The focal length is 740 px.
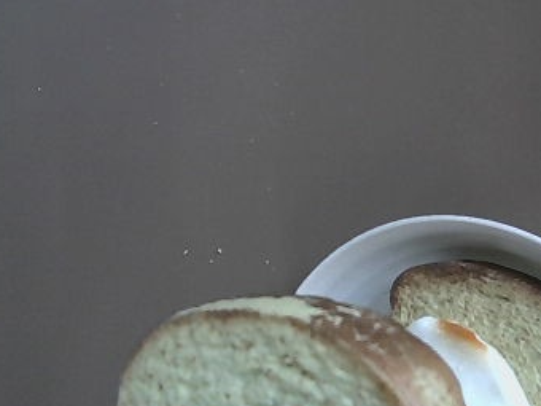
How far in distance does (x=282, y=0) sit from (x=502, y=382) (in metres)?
0.217

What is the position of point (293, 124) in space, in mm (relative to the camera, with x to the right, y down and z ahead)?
(11, -38, 360)

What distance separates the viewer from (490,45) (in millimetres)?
283

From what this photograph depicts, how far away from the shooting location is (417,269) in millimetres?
280

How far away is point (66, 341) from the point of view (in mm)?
500

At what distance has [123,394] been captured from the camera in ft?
0.675

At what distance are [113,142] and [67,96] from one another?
2.53 inches

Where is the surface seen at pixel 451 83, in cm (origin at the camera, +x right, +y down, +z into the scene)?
(7.4, -4.9, 29.6)

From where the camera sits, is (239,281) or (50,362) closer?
(239,281)

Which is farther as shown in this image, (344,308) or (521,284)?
(521,284)

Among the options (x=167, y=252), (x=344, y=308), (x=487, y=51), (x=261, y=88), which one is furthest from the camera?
(x=167, y=252)

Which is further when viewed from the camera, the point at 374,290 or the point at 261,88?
the point at 261,88

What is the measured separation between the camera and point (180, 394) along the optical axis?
19.3 centimetres

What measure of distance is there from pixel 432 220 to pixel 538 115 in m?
0.057

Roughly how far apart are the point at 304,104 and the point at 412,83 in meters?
0.063

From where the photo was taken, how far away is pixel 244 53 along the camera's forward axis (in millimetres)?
387

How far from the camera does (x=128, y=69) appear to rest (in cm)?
46.0

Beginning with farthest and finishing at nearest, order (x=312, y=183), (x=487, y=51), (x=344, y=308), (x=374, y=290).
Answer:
1. (x=312, y=183)
2. (x=374, y=290)
3. (x=487, y=51)
4. (x=344, y=308)

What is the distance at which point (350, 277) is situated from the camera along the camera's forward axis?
0.307m

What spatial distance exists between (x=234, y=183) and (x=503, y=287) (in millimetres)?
174

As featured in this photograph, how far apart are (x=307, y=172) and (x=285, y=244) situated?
1.47 inches

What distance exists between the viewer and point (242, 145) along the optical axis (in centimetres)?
38.5

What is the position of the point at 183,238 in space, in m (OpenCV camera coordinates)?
(-0.047, 0.019, 0.417)
